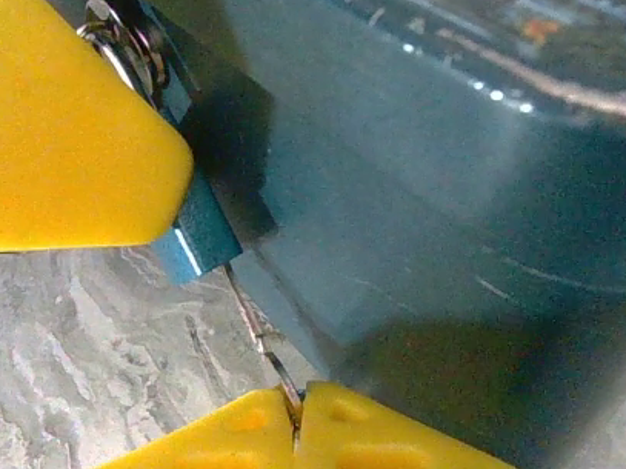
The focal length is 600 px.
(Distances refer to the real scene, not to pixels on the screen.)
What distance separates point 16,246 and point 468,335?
0.053 meters

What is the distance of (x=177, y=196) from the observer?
86mm

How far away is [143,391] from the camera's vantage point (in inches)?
6.19

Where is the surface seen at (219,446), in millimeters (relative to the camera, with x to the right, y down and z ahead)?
(-11, 26, 74)

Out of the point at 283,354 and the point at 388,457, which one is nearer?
the point at 388,457

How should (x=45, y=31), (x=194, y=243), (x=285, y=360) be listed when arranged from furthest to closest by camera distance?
(x=285, y=360)
(x=194, y=243)
(x=45, y=31)

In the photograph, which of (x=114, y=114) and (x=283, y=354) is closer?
(x=114, y=114)

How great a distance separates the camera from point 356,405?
0.085 m

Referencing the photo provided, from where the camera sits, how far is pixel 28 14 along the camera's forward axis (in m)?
0.062

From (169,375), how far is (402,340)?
9.1 centimetres

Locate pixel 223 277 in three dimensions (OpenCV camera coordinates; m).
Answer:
(-0.025, 0.012, 0.166)

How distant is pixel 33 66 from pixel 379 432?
0.196 ft

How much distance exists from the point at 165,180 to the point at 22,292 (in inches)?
4.94

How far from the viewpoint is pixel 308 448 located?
7.4 cm

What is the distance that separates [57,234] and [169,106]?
1.49 inches

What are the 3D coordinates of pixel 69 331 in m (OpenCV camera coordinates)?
(-0.070, 0.028, 0.172)

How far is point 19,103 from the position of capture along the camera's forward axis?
0.208 ft

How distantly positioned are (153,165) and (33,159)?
1.7cm

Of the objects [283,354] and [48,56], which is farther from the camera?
[283,354]

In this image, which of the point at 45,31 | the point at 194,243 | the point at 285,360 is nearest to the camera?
the point at 45,31

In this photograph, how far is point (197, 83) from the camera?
0.090 meters

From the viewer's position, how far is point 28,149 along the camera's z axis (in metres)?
0.066

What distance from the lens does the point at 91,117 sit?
0.071 m
